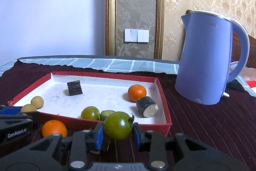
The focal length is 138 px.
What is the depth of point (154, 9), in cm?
80.4
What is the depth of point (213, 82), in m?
0.276
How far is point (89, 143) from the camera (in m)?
0.093
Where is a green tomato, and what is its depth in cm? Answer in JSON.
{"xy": [118, 125], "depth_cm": 12.7}
